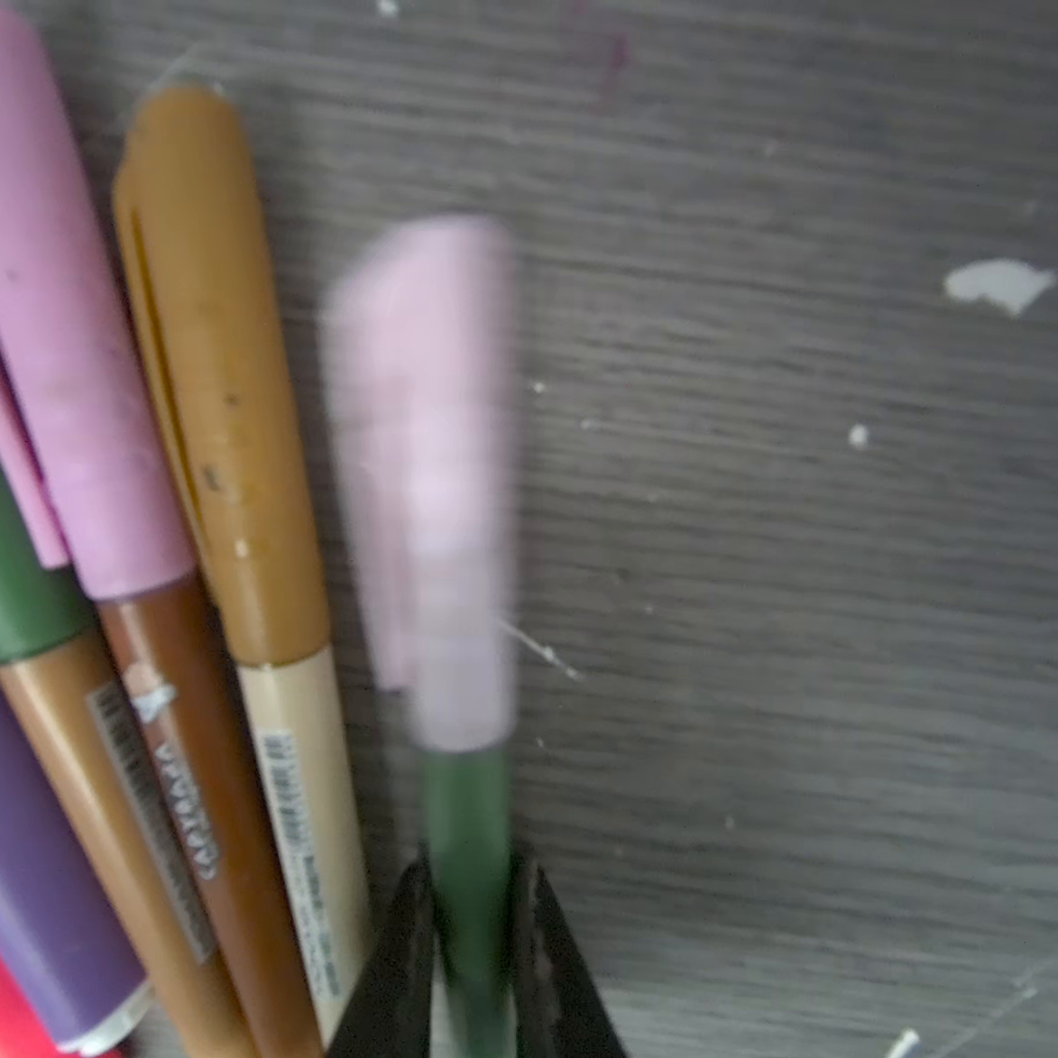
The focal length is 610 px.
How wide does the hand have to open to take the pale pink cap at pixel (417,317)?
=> 0.023 metres
